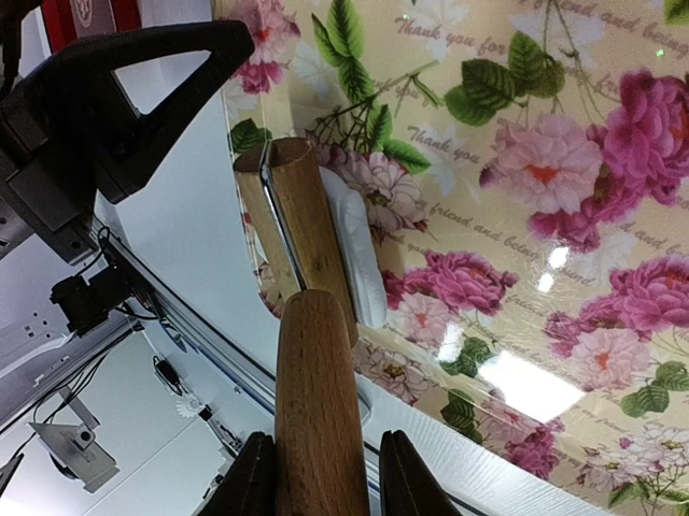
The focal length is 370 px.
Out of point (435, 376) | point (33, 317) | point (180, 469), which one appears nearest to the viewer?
point (435, 376)

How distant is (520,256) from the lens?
0.112 m

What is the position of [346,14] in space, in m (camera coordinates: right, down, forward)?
(0.003, -0.078, 0.101)

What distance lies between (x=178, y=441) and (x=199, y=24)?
1872 mm

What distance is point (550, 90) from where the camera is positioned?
0.078 metres

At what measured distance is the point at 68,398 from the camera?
676 millimetres

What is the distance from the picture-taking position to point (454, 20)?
83 millimetres

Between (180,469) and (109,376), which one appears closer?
(109,376)

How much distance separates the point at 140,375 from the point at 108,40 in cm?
160.0

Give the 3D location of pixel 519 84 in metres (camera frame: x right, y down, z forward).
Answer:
(0.048, -0.046, 0.082)

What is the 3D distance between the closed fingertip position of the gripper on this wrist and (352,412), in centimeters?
1.0

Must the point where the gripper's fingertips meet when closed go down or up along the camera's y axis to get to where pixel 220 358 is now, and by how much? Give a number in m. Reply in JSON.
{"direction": "down", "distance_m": 0.068}

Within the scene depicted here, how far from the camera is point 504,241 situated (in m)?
0.112

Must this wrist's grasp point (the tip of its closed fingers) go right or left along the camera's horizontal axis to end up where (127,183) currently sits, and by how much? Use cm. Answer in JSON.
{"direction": "left", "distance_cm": 8.6}

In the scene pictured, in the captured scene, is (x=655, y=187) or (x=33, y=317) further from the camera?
(x=33, y=317)

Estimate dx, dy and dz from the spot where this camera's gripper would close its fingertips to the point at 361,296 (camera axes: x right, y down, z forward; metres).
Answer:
(0.008, -0.036, 0.056)

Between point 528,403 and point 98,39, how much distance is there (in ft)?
0.764

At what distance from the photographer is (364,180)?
0.138 metres

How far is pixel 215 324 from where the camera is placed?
1.265 ft

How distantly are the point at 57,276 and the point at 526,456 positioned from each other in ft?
2.597

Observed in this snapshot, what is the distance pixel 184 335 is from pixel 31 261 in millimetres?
379

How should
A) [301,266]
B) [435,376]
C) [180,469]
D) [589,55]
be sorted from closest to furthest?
1. [589,55]
2. [301,266]
3. [435,376]
4. [180,469]

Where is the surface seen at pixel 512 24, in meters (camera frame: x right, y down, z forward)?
(0.045, -0.060, 0.074)

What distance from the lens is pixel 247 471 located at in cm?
7.1

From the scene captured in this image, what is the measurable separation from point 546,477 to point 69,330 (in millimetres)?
556

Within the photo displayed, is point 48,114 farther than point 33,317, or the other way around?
point 33,317

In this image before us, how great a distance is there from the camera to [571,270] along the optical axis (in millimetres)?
101
